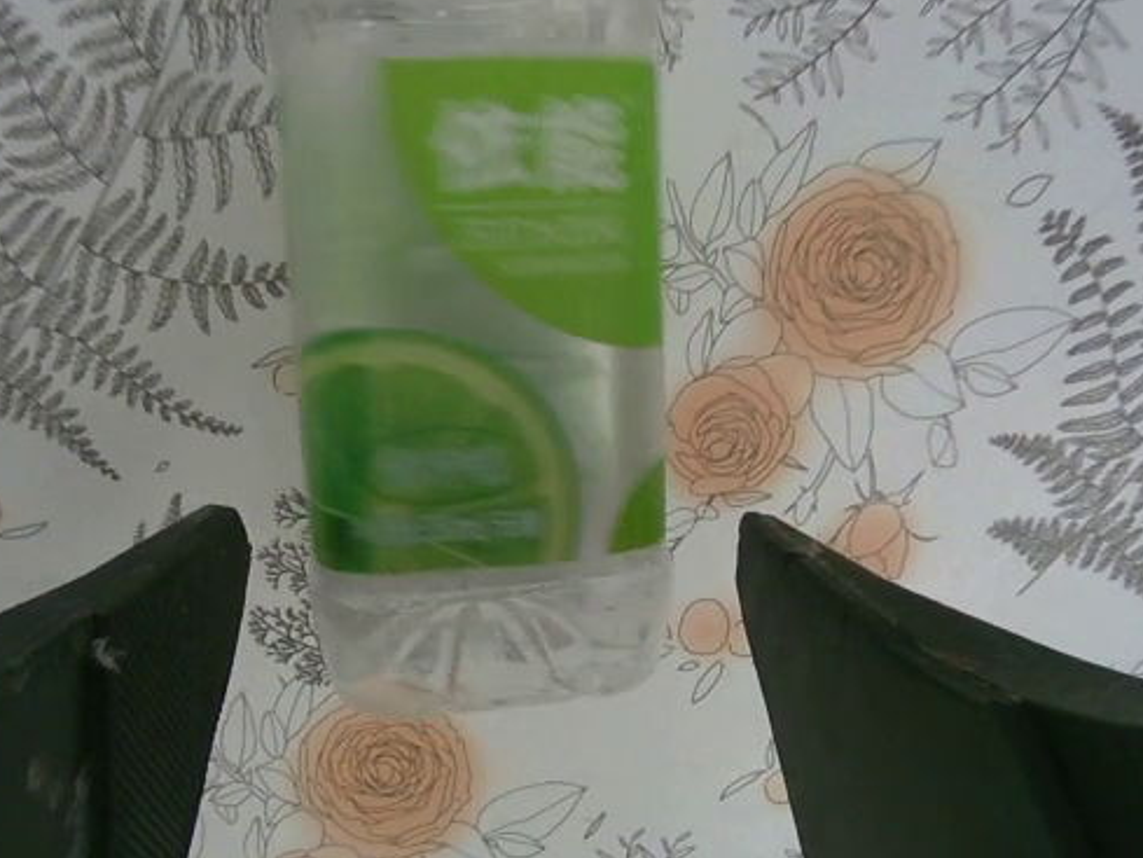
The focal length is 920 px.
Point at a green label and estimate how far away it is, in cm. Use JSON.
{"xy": [527, 153], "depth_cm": 12.7}
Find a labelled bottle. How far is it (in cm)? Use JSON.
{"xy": [470, 265], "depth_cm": 12.7}
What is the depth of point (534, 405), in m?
0.130
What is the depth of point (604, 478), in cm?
13.4
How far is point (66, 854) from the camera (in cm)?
9.0
